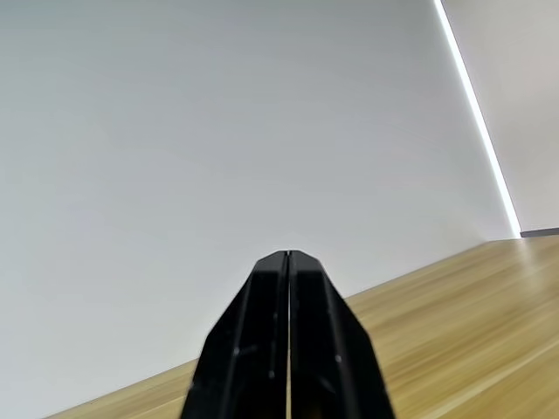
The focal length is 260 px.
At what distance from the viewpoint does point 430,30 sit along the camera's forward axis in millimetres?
839

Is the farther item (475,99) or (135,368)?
(475,99)

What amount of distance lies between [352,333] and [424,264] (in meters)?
0.819

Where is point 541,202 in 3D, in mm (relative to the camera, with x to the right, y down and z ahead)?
(785, -72, 793)

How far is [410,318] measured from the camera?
517mm

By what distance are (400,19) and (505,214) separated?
69.9 cm

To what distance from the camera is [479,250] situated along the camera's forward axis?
772mm

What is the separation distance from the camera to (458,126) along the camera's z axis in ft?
2.728

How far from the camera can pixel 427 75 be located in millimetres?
822

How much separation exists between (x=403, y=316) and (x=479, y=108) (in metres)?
0.762

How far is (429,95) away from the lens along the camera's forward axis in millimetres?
817

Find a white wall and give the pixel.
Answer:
[218,104]

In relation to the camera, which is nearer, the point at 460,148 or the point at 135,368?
the point at 135,368

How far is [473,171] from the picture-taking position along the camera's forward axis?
0.833m

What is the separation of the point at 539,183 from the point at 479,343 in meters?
0.702

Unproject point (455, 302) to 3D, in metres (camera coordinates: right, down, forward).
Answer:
(0.341, 0.150, 0.523)

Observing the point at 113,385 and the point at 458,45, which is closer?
the point at 113,385

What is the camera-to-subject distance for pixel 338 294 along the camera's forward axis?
0.070 meters
